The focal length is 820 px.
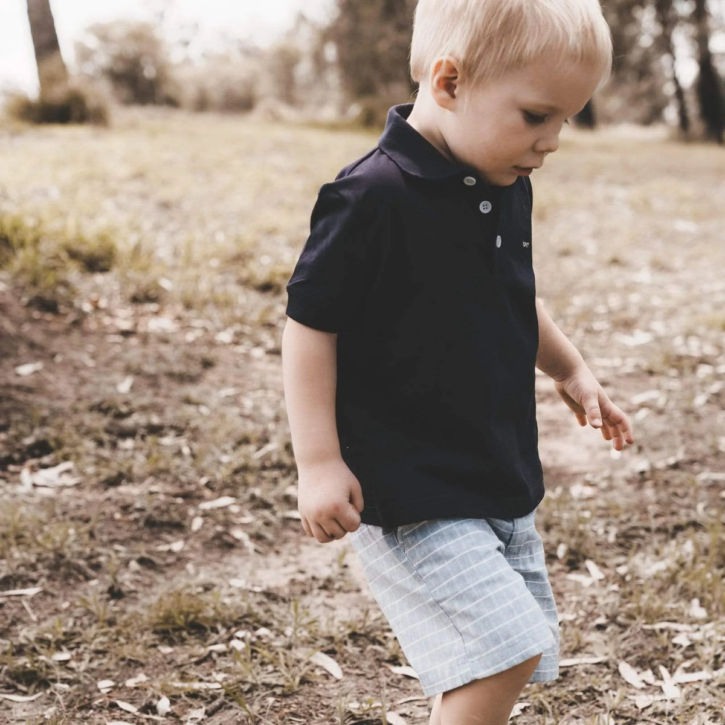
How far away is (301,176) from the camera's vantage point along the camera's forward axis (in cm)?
775

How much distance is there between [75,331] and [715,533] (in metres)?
3.04

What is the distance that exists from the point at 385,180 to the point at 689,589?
5.66ft

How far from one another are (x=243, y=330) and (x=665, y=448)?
2.22m

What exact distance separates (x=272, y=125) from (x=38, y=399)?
9.40 m

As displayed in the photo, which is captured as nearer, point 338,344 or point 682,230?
point 338,344

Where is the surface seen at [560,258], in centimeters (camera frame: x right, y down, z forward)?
(151, -80, 628)

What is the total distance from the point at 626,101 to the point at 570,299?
2357 centimetres

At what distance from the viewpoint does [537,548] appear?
1583 mm

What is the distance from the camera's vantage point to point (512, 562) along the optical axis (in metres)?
1.53

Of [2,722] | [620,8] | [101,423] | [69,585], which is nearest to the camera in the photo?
[2,722]

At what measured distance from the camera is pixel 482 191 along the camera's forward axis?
4.64 feet

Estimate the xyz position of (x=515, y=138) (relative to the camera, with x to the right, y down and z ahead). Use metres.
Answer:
(0.25, -0.37, 1.34)

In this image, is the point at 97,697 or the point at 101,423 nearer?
the point at 97,697

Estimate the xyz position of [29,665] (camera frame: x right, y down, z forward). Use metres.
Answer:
(-0.85, 0.78, 2.10)

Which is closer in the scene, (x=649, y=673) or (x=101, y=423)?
(x=649, y=673)

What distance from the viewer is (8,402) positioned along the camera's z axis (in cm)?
337

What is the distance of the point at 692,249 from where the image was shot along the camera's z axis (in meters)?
6.44

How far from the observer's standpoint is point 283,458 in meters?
3.22

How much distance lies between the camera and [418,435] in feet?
4.58

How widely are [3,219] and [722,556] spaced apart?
12.9 feet

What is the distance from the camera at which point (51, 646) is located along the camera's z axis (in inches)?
85.6

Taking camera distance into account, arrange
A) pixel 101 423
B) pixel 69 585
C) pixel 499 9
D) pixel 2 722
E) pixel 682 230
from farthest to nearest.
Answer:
1. pixel 682 230
2. pixel 101 423
3. pixel 69 585
4. pixel 2 722
5. pixel 499 9
